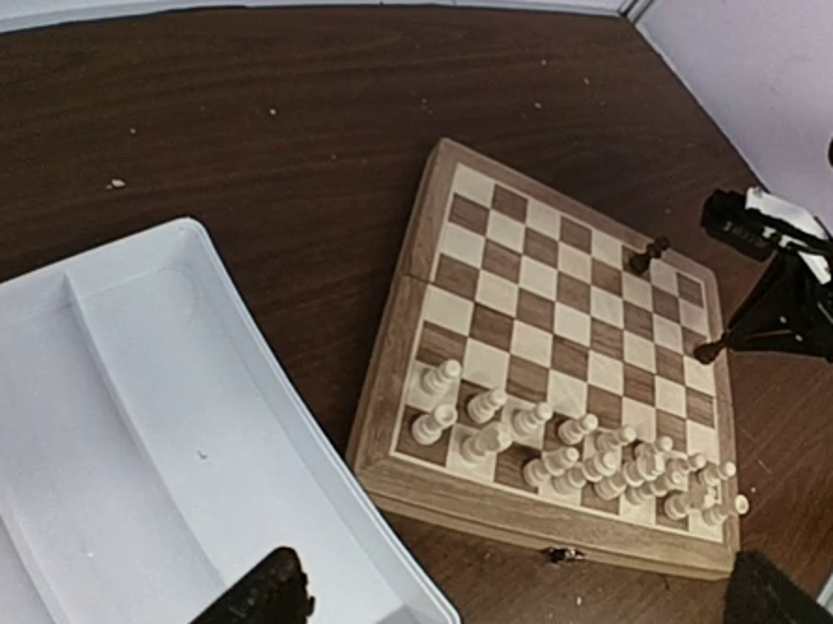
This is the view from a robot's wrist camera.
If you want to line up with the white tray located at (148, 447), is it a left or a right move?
Left.
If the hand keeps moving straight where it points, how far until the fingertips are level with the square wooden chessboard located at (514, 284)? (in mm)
335 millimeters.
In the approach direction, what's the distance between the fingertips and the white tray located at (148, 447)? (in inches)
5.9 inches.
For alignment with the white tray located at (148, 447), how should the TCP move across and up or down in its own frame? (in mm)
Left 191 millimeters; down 118 millimeters.
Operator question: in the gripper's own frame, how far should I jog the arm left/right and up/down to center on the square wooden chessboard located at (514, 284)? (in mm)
Left 2 millimeters; down 112 millimeters.
